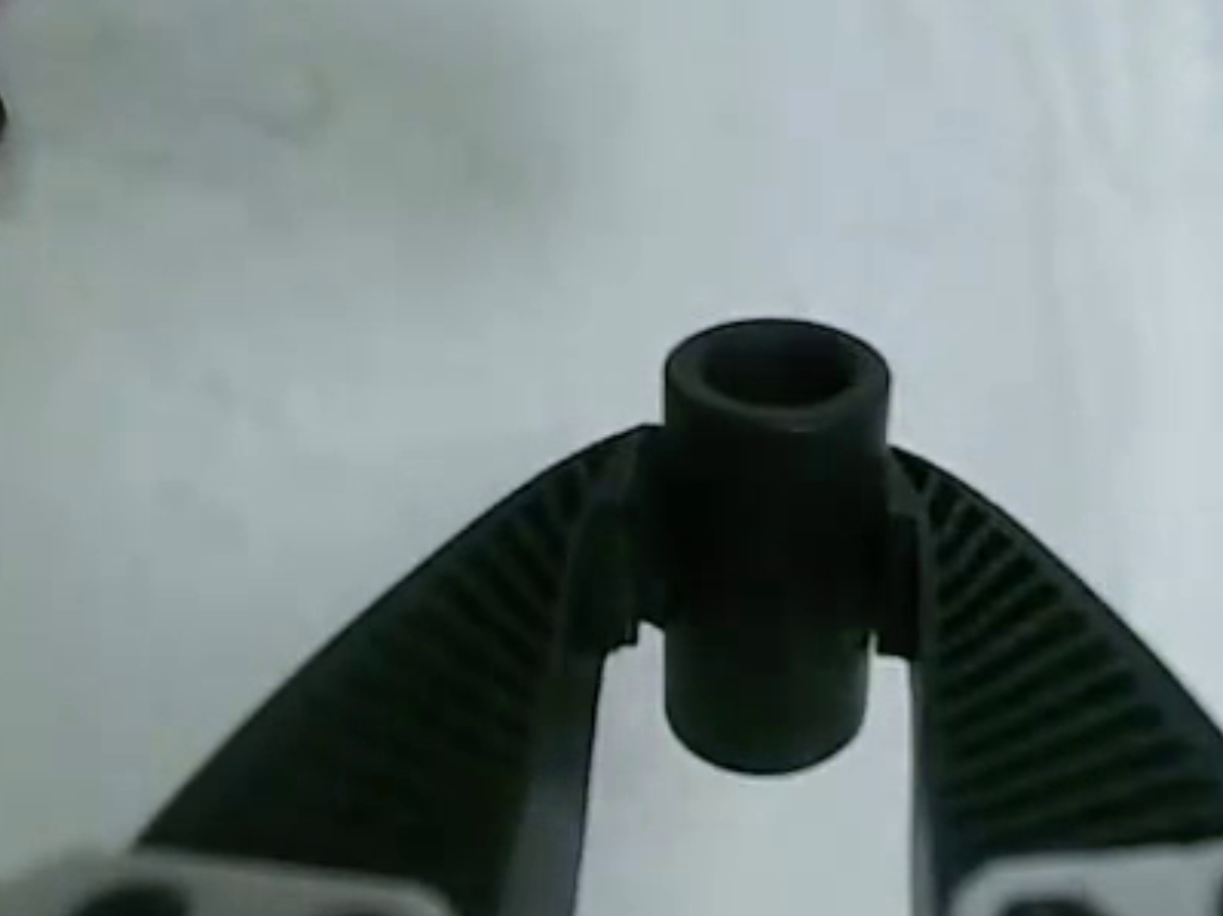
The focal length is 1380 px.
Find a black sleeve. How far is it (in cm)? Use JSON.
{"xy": [770, 546], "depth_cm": 11.9}
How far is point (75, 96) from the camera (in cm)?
18.7
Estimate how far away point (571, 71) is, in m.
0.18
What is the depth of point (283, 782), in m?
0.09
